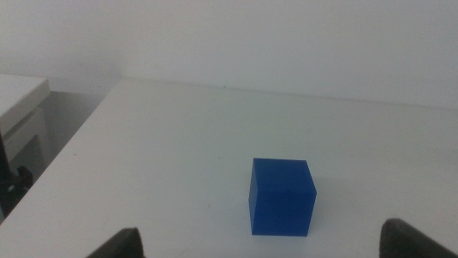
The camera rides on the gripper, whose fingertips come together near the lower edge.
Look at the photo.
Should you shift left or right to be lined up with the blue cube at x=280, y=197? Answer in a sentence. The blue cube at x=280, y=197 lies to the gripper's right.
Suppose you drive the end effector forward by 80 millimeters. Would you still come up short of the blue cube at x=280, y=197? yes
